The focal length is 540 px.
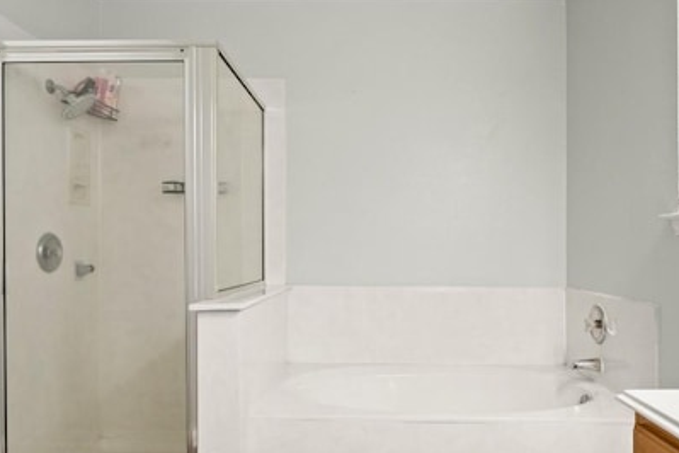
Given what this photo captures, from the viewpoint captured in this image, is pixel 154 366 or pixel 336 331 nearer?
pixel 154 366

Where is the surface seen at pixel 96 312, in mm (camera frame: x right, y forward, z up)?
(-941, 2123, -337)

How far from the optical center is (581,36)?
250 centimetres

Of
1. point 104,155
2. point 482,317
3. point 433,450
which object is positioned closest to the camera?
point 433,450

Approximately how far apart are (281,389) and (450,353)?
944mm

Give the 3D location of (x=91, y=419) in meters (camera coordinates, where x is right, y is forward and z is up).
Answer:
(-0.96, 2.11, -0.75)

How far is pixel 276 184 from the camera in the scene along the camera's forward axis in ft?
9.02

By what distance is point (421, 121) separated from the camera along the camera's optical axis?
273 cm

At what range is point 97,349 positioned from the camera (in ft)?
7.01

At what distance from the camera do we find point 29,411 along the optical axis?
6.65 feet

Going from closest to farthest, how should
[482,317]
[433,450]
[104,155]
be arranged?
[433,450] → [104,155] → [482,317]

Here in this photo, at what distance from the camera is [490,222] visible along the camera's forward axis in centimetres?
270

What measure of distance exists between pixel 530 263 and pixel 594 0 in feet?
4.02

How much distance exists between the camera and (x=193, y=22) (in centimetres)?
282

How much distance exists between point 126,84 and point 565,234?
209 cm

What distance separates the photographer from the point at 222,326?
1.77m

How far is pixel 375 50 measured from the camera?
2.76m

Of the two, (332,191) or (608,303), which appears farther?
(332,191)

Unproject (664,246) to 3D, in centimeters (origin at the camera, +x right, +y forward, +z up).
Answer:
(108, 175, -7)

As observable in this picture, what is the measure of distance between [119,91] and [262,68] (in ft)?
3.02

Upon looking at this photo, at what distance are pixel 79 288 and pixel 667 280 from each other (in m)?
2.12

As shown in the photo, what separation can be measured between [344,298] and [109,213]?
1.17m

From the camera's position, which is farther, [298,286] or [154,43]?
[298,286]
